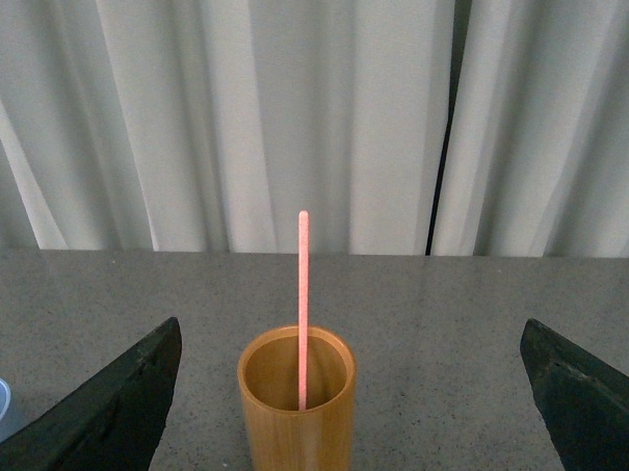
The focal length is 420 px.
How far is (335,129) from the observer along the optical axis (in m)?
0.582

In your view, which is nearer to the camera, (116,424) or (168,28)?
(116,424)

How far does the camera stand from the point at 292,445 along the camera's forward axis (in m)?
0.262

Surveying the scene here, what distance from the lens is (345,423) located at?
0.277 metres

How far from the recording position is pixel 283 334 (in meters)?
0.307

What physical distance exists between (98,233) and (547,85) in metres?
0.691

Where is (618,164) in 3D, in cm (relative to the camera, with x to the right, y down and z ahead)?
(43.0, -10.0, 58.6)

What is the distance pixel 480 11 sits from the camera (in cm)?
47.7

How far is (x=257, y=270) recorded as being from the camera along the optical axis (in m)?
0.612

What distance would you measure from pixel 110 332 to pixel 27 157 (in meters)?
0.282

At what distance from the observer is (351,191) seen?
60.5 centimetres

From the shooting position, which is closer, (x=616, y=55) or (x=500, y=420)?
(x=500, y=420)

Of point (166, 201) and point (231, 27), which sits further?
point (166, 201)

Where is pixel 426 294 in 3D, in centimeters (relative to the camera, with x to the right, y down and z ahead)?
(15.2, 8.0, 56.2)

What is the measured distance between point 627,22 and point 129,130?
0.624 metres

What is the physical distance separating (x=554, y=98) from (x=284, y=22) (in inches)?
13.88

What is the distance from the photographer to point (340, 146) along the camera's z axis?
59.3 centimetres
